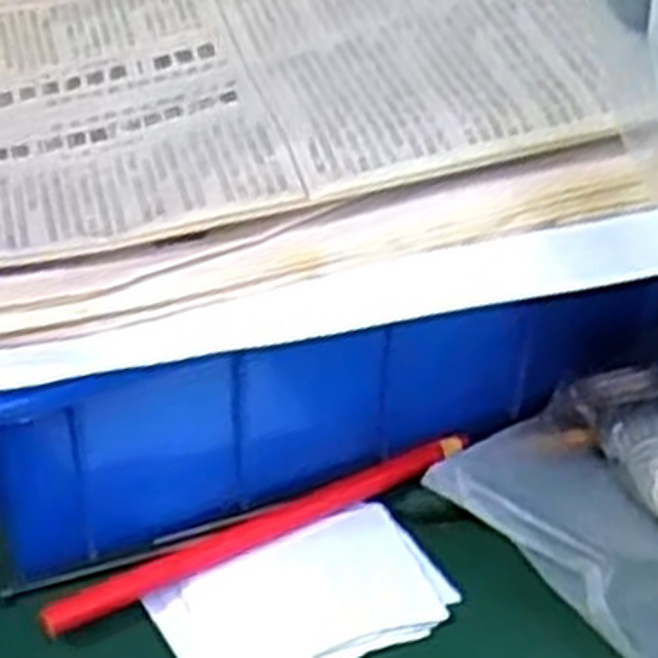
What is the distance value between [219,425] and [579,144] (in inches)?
5.40

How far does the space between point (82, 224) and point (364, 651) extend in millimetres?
155

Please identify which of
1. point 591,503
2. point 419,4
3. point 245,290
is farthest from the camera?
point 419,4

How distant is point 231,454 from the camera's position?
1.341 feet

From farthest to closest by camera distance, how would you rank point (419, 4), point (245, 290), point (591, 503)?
point (419, 4)
point (591, 503)
point (245, 290)

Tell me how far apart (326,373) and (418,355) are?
1.18 inches

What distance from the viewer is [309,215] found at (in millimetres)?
385

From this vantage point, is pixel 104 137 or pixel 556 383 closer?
pixel 104 137

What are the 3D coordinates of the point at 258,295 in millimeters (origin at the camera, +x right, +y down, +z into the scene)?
(-21, -10, 375)

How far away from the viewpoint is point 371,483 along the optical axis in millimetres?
435

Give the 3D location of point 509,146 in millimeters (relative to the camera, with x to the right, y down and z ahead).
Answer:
(53, -53, 389)

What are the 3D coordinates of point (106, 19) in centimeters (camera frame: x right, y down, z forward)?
(-8.4, -11.6, 48.5)

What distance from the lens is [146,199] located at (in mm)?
384

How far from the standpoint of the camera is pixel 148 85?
1.457 feet

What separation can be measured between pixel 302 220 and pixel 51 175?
84 mm

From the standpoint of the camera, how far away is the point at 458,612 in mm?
398

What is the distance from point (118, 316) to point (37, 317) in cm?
2.4

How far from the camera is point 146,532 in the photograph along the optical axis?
41.3cm

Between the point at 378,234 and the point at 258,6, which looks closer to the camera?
the point at 378,234

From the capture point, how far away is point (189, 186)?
0.388 metres

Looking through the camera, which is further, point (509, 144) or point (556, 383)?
point (556, 383)

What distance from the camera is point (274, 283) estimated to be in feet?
1.231

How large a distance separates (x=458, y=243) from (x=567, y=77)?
0.210ft
